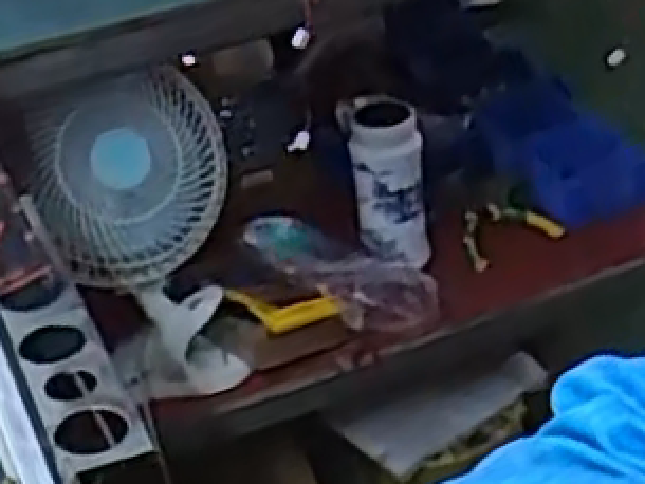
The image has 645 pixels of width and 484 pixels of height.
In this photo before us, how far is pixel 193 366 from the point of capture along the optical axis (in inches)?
49.41

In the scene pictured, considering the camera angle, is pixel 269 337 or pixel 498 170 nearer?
pixel 269 337

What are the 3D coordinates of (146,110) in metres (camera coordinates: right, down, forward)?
(-0.155, -0.115, 1.165)

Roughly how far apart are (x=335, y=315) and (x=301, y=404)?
0.324ft

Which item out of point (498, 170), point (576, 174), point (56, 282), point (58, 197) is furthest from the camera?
point (498, 170)

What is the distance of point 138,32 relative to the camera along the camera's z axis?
1032 mm

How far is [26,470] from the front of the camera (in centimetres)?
66.1

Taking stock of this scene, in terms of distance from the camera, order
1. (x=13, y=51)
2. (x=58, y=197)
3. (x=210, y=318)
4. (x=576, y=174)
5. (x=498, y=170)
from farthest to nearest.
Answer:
(x=498, y=170) → (x=576, y=174) → (x=210, y=318) → (x=58, y=197) → (x=13, y=51)

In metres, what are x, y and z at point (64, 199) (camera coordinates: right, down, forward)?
(-0.221, -0.036, 1.131)

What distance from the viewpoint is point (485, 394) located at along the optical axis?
148.8 centimetres

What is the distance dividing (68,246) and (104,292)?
0.065 metres

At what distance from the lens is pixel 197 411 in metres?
1.247

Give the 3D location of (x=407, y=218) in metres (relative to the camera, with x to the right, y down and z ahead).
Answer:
(0.087, -0.024, 1.346)

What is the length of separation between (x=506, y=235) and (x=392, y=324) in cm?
19.8

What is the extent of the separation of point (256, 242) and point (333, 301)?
11.6 cm

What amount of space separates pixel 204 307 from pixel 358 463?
0.923 ft

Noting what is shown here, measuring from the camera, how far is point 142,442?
2.311 feet

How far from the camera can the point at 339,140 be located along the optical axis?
1.534m

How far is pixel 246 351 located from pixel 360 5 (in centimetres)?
36.3

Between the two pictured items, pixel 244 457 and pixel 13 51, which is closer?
pixel 13 51

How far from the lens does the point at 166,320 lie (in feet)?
4.051

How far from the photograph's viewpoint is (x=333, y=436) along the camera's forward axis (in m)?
1.404

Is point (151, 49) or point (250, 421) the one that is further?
point (250, 421)
